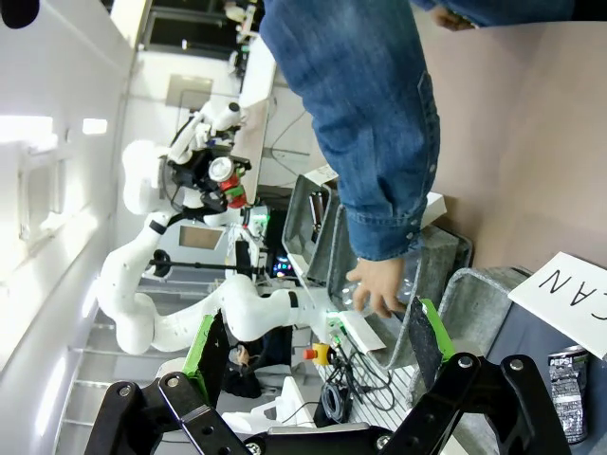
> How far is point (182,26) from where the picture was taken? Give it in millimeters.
It's 5042 mm away.
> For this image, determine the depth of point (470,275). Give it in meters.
Maybe 0.380 m.
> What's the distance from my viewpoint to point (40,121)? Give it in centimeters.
Roughly 217.2 cm.
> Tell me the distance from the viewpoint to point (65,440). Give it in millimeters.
It's roughly 2270 mm from the lens.
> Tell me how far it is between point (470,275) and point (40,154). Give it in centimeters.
Approximately 315.4 cm.
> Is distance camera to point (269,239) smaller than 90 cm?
No
